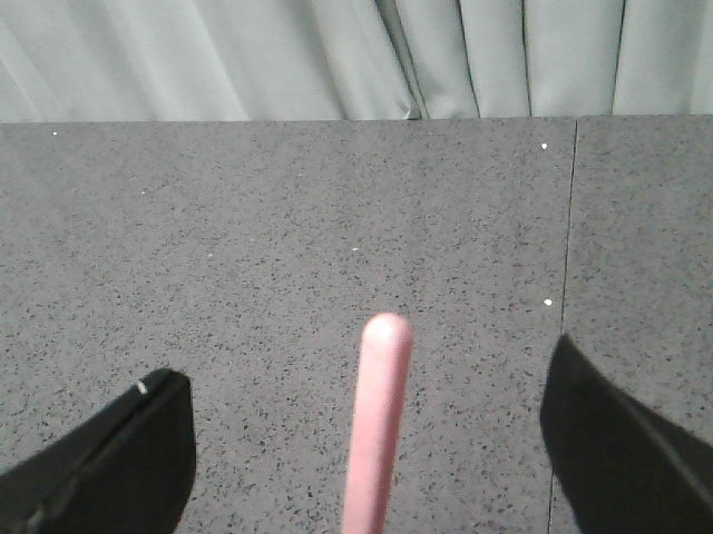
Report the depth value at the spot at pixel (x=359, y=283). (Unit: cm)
approx. 40.5 centimetres
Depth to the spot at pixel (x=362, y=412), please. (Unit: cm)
approx. 10.7 centimetres
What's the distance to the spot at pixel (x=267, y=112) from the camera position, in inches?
approx. 24.6 inches
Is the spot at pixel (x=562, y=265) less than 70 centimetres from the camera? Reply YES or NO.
YES
